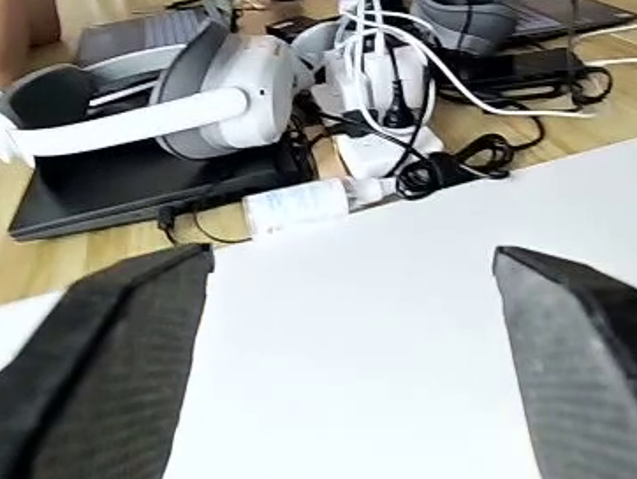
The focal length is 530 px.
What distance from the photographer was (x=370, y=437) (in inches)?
11.42

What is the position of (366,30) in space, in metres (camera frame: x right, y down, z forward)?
(0.051, -0.215, 0.550)

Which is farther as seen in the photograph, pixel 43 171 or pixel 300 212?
pixel 43 171

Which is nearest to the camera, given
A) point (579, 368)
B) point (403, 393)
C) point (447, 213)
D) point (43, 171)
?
point (579, 368)

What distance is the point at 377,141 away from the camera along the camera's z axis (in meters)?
0.513

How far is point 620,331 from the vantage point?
6.3cm

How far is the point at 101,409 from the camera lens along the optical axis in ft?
0.213

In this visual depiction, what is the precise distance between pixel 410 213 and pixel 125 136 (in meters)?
0.255

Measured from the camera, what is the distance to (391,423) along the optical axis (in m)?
0.295

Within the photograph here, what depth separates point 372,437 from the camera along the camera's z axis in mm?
290

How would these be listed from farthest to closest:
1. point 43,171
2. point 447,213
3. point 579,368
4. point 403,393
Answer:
point 43,171, point 447,213, point 403,393, point 579,368

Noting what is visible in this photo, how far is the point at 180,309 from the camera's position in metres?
0.090

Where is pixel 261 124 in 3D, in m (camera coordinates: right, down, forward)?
(-0.050, -0.103, 0.482)

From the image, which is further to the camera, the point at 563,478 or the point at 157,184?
the point at 157,184

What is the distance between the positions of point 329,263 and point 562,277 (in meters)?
0.337

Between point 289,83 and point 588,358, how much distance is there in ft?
1.620

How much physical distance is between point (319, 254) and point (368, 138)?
16.0cm

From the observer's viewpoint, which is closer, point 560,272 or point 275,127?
point 560,272

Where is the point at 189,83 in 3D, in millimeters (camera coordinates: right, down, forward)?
(-111, -135, 473)

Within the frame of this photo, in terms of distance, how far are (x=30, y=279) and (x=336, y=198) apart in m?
0.262

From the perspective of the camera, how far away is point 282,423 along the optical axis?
306mm

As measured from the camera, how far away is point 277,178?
19.71 inches
